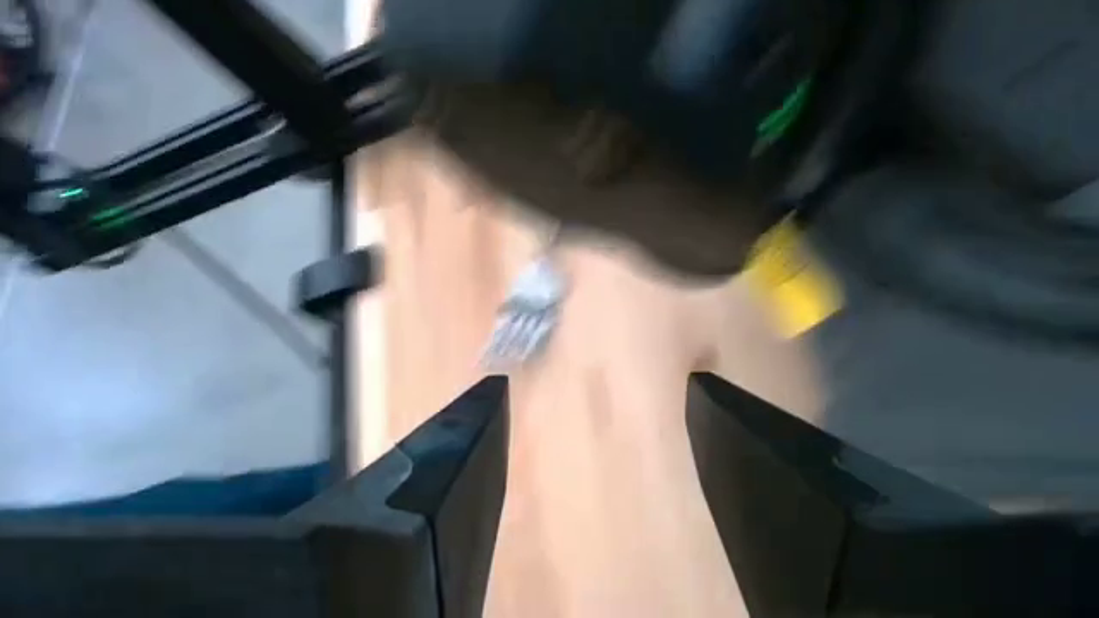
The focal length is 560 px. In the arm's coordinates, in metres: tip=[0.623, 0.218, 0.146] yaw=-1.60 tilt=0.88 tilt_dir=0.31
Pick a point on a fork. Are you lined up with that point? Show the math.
Fork: pixel (522, 318)
Going straight down, the gripper lands at: (702, 495)
Gap right in the image ≈ -0.076 m
Gap up in the image ≈ 0.087 m
Image right, in the arm's axes = (cos(yaw), sin(yaw)) = (cos(-1.60), sin(-1.60)) = (-0.029, -1.000)
Image up, in the arm's axes = (-sin(yaw), cos(yaw)) = (1.000, -0.029)
Move = gap right * image right + gap up * image up = -0.076 * (-0.029, -1.000) + 0.087 * (1.000, -0.029) = (0.089, 0.073) m
Goal = tip + move = (0.623, 0.218) + (0.089, 0.073) = (0.712, 0.291) m
Length of the move = sqrt(0.089^2 + 0.073^2) = 0.115 m
Lined up (within 0.02 m)? 0.115 >= 0.02, so no
